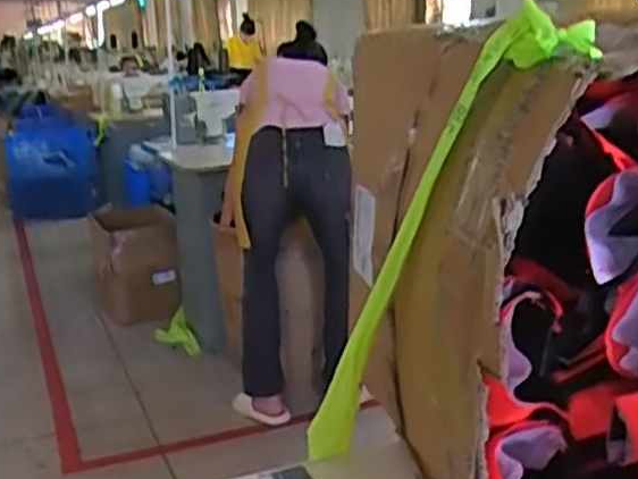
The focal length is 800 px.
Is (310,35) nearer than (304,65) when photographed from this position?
No

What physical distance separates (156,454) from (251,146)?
0.940 m

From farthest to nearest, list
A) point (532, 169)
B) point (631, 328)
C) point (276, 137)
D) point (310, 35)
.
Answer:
point (310, 35) → point (276, 137) → point (631, 328) → point (532, 169)

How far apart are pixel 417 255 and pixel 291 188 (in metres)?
1.623

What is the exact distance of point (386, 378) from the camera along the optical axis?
30.65 inches

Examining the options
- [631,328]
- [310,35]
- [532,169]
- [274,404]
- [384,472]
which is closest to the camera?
[532,169]

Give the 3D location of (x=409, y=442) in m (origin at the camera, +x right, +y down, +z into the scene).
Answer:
(0.088, 0.198, 0.787)

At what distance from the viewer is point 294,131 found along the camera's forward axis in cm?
220.4

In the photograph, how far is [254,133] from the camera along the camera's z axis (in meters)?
2.255

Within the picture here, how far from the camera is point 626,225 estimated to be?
56.7cm

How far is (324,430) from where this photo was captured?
838mm

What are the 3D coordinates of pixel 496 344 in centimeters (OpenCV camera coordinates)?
(11.9, 7.0, 54.2)

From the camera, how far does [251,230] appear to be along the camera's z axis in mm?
2452

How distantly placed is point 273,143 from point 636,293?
1.699 m

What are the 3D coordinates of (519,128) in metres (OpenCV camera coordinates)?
(0.135, -0.075, 0.551)

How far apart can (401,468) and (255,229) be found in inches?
63.65

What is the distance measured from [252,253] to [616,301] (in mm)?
1894

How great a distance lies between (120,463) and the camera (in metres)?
2.265

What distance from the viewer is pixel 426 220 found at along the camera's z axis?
668 millimetres

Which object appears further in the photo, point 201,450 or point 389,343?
point 201,450

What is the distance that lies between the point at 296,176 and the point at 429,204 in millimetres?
1623

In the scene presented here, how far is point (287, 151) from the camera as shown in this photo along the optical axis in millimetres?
2213

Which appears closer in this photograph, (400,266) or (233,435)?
(400,266)
